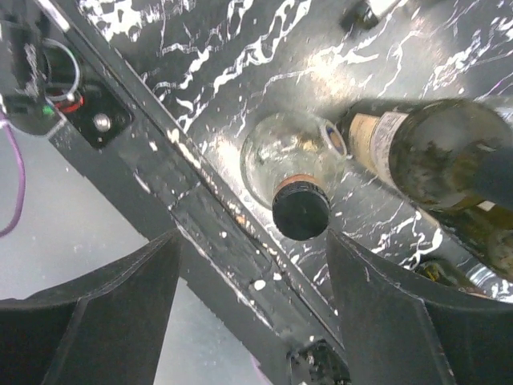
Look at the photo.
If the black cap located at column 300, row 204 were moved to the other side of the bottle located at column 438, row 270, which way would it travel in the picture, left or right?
right

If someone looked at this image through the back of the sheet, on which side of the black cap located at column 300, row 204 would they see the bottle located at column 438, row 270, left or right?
left

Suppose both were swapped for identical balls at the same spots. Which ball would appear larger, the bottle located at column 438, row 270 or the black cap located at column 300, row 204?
the black cap

